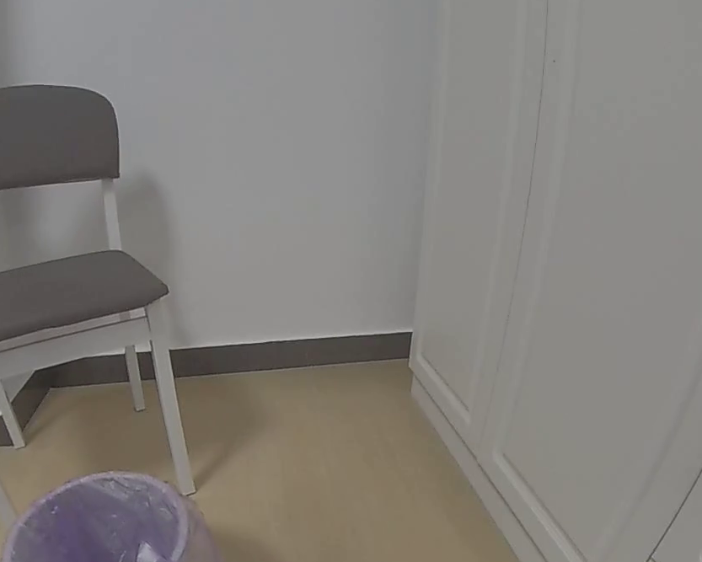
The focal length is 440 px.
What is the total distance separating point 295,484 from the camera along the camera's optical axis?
821 millimetres

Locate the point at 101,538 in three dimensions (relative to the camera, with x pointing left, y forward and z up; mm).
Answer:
(347, 475, -340)

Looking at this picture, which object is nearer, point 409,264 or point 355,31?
point 355,31

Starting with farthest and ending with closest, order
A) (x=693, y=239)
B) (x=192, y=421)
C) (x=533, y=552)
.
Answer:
(x=192, y=421) > (x=533, y=552) > (x=693, y=239)

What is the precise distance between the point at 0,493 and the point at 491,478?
86.9cm

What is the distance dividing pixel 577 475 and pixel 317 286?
0.87 m

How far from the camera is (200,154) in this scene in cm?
107.4

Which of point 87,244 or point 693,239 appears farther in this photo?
point 87,244

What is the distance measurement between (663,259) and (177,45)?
1084mm

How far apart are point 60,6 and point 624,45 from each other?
45.82 inches

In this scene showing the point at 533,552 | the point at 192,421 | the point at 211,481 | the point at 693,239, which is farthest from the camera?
the point at 192,421

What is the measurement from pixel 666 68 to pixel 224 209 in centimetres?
98.5

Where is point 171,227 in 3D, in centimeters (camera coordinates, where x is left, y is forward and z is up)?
(46.5, 110.4, 15.0)

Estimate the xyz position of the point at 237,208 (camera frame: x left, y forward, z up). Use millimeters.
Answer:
(295, 1138, 195)

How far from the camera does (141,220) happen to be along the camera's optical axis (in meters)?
1.08

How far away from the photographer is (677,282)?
39.6cm

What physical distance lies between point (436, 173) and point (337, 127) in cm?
32.4

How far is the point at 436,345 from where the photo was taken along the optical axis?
987 mm

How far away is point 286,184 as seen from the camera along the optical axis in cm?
115.2

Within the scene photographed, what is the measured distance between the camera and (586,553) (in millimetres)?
484

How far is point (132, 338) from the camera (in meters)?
0.65

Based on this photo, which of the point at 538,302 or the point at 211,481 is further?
the point at 211,481

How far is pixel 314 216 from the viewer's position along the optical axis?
3.922ft
